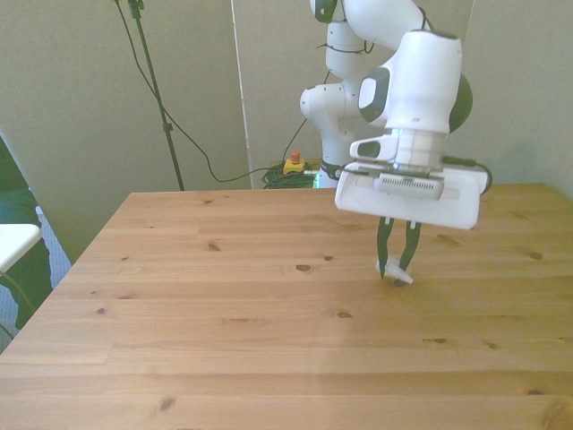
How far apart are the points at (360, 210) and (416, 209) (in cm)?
7.9
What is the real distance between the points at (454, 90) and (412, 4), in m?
0.27
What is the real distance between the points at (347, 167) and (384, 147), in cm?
6.0
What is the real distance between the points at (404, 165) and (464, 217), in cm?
11.1
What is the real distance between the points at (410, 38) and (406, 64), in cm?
3.4
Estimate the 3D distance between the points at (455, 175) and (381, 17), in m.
0.33
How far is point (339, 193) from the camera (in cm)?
52.6
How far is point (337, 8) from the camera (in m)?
0.77
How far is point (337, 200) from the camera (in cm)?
53.0
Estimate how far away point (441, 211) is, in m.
0.49
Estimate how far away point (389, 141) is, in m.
0.47
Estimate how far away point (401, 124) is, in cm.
46.2
